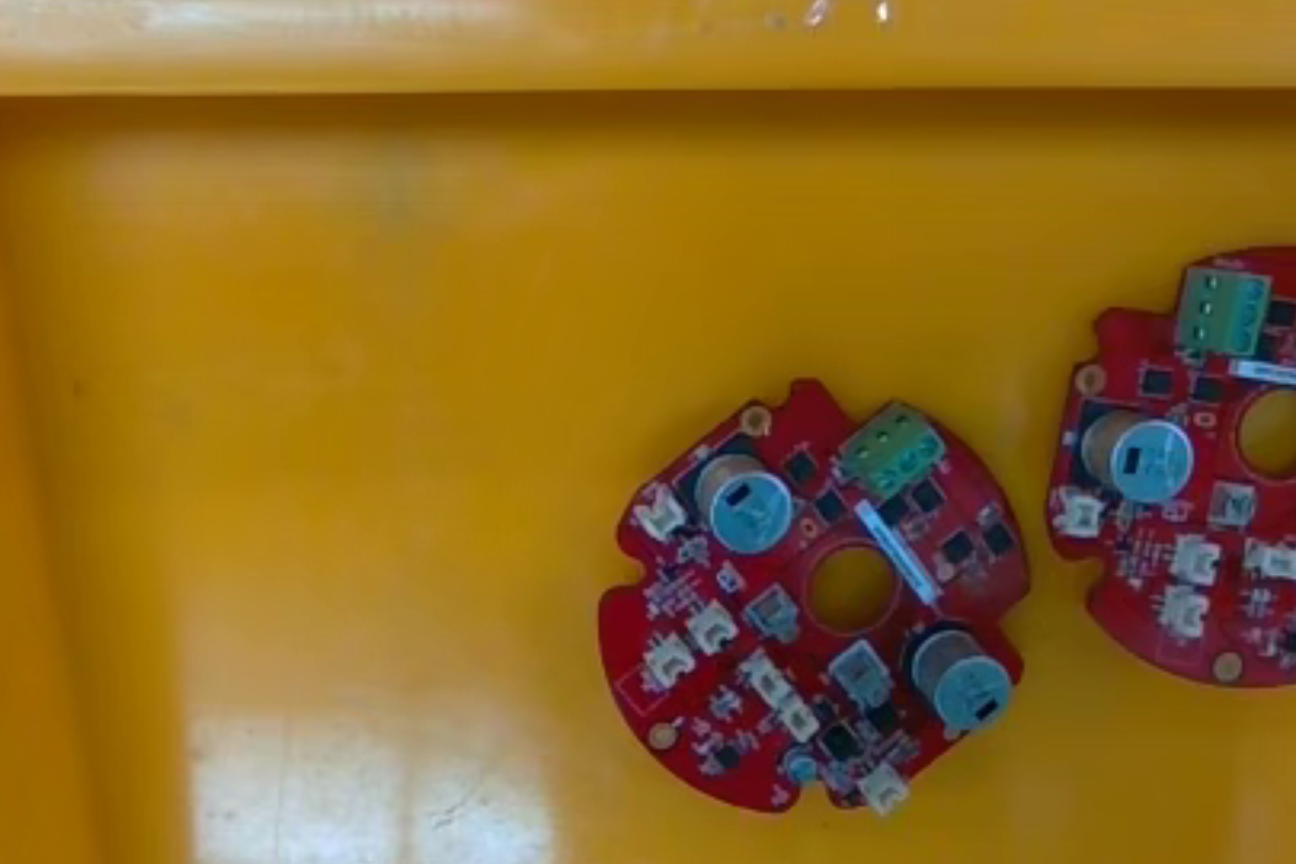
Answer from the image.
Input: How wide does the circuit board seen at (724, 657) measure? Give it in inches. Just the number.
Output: 3.6
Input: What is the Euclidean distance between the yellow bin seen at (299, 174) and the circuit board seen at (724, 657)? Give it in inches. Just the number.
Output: 5.0
